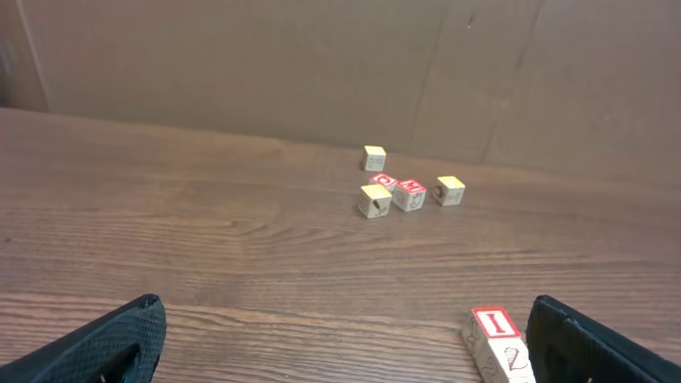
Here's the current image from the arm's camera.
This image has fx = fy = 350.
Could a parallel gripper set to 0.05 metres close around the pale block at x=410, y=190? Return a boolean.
True
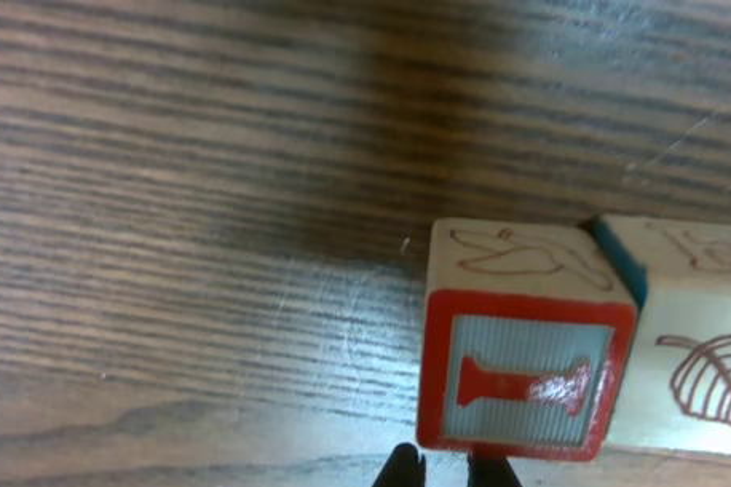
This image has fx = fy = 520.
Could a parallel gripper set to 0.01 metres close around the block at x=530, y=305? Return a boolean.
False
